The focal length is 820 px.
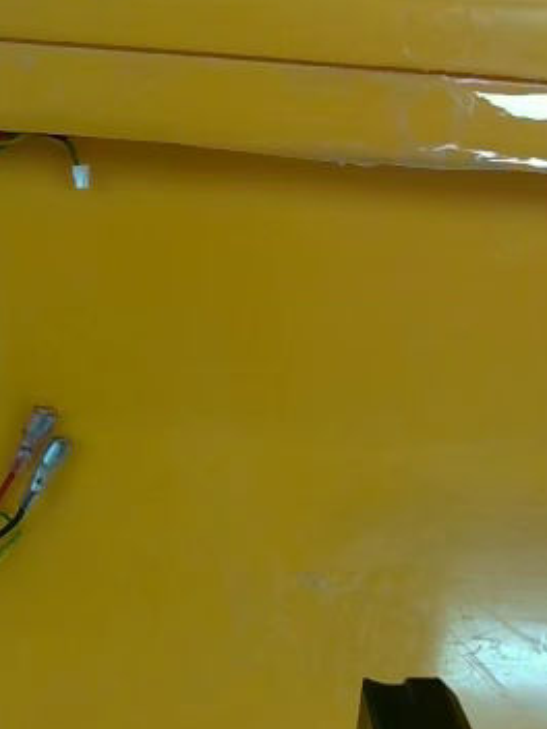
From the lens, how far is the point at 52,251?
21.2 cm

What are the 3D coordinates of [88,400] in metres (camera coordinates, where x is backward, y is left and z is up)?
(-0.227, 0.052, -0.010)

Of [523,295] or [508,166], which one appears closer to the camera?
[508,166]

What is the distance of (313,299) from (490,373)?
0.053m

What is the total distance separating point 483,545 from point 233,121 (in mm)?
161

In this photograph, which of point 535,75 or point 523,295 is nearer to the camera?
point 535,75

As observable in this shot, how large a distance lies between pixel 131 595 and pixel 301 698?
0.065 m

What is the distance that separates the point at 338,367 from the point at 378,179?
0.171ft

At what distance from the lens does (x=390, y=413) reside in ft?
0.770

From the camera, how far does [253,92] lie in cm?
13.9

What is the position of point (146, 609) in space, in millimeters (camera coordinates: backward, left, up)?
(-253, 39, -75)

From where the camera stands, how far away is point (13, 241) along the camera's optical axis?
21.0 cm

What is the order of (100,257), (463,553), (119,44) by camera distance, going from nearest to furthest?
1. (119,44)
2. (100,257)
3. (463,553)

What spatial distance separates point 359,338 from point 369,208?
36 millimetres

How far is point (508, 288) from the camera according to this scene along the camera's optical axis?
224 millimetres

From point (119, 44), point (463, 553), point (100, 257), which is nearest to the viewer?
point (119, 44)

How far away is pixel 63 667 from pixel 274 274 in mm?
143

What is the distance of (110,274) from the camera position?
21.5cm

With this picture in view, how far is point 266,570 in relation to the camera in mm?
250

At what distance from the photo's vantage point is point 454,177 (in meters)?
0.212

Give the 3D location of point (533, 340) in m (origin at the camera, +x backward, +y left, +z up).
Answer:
(-0.230, -0.070, 0.007)

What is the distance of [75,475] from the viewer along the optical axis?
0.771ft

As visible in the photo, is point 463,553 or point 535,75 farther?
point 463,553
